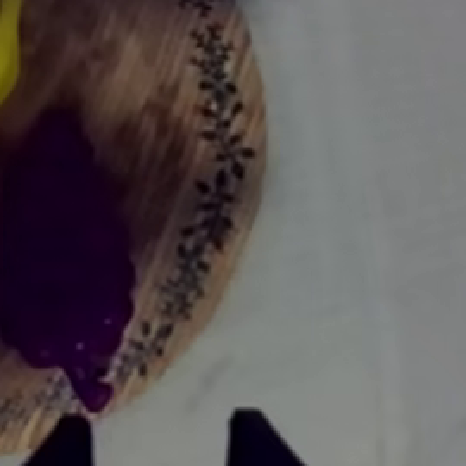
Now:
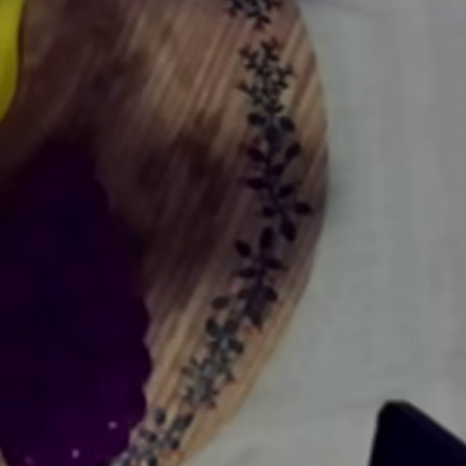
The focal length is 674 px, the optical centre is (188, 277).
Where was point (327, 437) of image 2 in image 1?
[287, 348]
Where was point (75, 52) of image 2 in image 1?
[61, 42]
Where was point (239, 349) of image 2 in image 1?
[205, 269]
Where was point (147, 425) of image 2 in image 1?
[136, 335]
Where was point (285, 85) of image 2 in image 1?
[227, 58]
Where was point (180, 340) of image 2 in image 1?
[157, 263]
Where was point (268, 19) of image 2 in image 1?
[210, 8]
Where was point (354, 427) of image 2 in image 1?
[310, 338]
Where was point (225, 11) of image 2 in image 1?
[176, 3]
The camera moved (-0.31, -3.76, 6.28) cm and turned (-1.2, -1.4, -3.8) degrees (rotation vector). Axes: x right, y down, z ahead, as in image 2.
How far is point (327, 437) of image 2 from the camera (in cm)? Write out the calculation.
Same point in image 1: (287, 348)
Lens distortion: too large to triangulate
Depth ~ 28.9 cm
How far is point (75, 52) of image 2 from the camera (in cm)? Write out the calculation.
Same point in image 1: (61, 42)
Lens distortion: too large to triangulate
Depth ~ 23.1 cm
